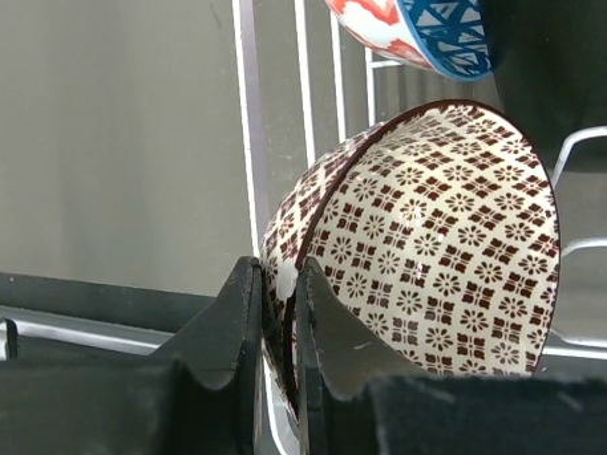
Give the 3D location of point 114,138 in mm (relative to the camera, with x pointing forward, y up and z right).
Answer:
(331, 58, -123)

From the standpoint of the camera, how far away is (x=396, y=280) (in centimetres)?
18.5

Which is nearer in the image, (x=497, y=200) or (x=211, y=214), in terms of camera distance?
(x=497, y=200)

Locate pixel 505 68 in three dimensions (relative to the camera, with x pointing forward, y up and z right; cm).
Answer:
(23.1, 7.1, 9.0)

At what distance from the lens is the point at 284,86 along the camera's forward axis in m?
0.281

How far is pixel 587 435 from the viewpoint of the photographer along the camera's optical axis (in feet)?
0.106

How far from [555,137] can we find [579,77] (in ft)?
0.089

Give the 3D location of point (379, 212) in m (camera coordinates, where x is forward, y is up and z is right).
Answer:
(0.177, 0.005, 0.025)

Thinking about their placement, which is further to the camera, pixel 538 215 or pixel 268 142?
pixel 268 142

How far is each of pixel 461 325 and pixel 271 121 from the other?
6.16 inches

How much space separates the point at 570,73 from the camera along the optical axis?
226 millimetres

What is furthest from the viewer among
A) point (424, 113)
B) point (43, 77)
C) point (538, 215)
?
point (43, 77)

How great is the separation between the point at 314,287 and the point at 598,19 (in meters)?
0.186

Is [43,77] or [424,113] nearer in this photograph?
[424,113]

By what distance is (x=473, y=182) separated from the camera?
177 millimetres

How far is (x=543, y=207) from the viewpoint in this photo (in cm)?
17.5

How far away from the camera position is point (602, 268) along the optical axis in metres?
0.244

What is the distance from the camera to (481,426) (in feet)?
0.106

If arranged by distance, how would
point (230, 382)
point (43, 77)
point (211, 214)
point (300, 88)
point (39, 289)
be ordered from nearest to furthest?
point (230, 382) → point (300, 88) → point (211, 214) → point (43, 77) → point (39, 289)

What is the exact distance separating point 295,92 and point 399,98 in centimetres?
5.6

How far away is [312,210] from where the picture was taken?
128 millimetres

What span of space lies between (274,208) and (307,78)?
76 millimetres

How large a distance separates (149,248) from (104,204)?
45 mm
